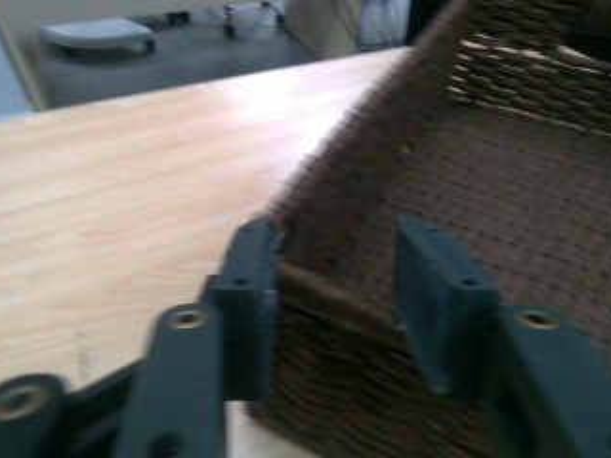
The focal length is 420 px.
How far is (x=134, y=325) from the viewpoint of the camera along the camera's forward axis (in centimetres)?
23.7

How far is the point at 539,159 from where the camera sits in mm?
367

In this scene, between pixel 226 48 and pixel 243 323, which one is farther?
pixel 226 48

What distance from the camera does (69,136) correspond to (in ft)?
1.183

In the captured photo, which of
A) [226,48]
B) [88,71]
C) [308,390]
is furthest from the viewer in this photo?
[226,48]

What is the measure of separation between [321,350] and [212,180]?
21.5 centimetres

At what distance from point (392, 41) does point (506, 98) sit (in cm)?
150.5

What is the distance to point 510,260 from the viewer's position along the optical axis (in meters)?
0.286

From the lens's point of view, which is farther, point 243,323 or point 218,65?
point 218,65

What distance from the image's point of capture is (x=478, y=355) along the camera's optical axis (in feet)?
0.255

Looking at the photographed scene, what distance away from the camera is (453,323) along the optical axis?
7.6 cm

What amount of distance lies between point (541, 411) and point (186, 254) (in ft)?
0.812

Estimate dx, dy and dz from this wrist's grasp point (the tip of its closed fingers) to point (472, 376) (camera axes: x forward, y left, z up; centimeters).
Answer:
(-3.5, -2.5, -2.0)

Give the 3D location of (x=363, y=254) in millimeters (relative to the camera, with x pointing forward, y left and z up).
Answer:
(279, -39, -17)

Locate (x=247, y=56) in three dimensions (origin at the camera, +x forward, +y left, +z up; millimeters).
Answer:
(1798, 255, 755)

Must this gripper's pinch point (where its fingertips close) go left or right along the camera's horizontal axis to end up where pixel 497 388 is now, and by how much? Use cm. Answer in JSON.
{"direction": "right", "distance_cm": 2.7}

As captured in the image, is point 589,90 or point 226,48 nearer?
point 589,90

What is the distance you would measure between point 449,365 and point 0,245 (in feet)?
0.988

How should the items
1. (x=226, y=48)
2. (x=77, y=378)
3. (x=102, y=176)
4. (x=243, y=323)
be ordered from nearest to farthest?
(x=243, y=323)
(x=77, y=378)
(x=102, y=176)
(x=226, y=48)

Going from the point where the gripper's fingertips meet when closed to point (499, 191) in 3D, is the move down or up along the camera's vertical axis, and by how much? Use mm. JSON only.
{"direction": "up", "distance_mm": 37}

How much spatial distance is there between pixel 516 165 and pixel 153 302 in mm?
313

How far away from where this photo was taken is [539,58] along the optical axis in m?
0.369

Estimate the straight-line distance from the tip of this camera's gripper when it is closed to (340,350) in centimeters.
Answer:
4.5

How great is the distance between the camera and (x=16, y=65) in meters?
1.200

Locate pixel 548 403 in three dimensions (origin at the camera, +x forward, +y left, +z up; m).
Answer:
(0.054, -0.031, -0.023)

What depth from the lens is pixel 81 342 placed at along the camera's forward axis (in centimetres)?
22.7

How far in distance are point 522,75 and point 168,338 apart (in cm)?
42.9
